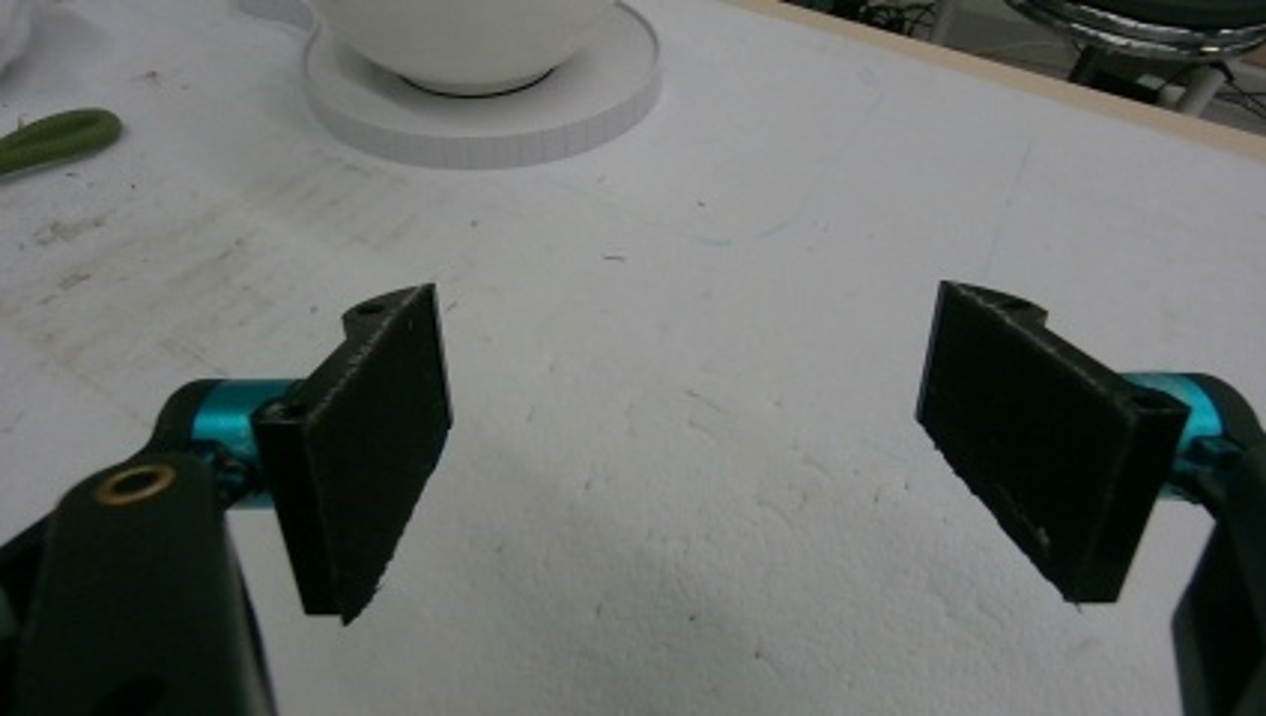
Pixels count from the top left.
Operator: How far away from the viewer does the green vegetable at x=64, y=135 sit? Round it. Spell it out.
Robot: Twenty-six centimetres
